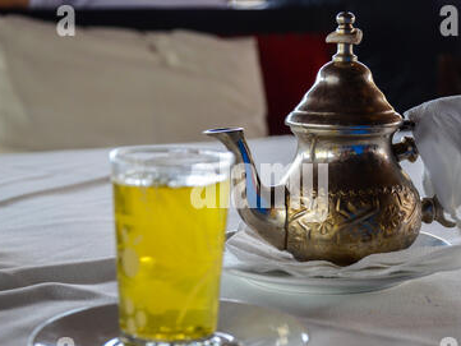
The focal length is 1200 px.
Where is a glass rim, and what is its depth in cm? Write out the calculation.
Position in the image: (176, 162)
Edge pixels: (110, 155), (234, 160)
Apparent size = √((234 − 110)² + (160 − 155)²) = 124 px
Actual size ≈ 5.9 cm
Depth = focal length × actual size / apparent size = 1200 × 5.9 / 124 = 57.1 cm
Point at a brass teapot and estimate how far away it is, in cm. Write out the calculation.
Position in the image: (345, 165)
Edge pixels: (330, 259), (350, 14)
Apparent size = √((350 − 330)² + (259 − 14)²) = 246 px
Actual size ≈ 13.9 cm
Depth = focal length × actual size / apparent size = 1200 × 13.9 / 246 = 67.8 cm
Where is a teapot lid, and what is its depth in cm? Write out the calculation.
Position in the image: (344, 88)
Edge pixels: (341, 127), (349, 13)
Apparent size = √((349 − 341)² + (127 − 13)²) = 114 px
Actual size ≈ 6.5 cm
Depth = focal length × actual size / apparent size = 1200 × 6.5 / 114 = 68.4 cm
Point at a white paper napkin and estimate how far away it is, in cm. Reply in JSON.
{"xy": [367, 267], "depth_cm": 66.0}
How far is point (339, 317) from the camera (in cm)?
62.1
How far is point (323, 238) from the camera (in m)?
0.668
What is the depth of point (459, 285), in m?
0.674
